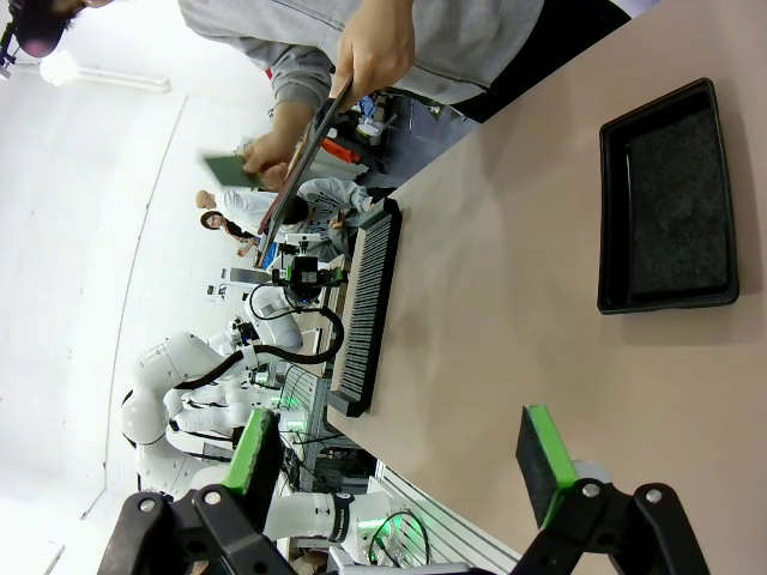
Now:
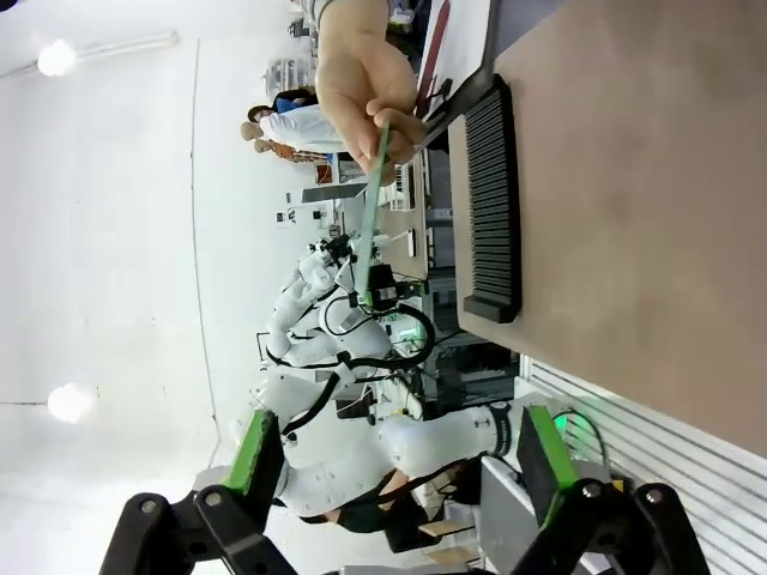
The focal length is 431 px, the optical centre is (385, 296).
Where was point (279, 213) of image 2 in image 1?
[211, 286]
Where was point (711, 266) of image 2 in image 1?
[500, 382]
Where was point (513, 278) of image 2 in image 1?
[366, 379]
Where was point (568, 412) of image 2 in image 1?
[405, 513]
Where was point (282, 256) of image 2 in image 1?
[205, 328]
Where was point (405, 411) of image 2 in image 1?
[279, 495]
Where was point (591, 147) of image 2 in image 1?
[440, 274]
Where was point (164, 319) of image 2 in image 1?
[80, 355]
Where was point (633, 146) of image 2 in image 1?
[466, 276]
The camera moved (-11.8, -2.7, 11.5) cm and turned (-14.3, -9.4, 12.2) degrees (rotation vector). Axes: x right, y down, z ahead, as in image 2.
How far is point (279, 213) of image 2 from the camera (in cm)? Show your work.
Same point in image 1: (211, 286)
Lens distortion: too large to triangulate
Estimated depth ≈ 510.6 cm
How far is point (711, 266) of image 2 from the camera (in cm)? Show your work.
Same point in image 1: (500, 382)
Lens distortion: too large to triangulate
Estimated depth ≈ 36.2 cm
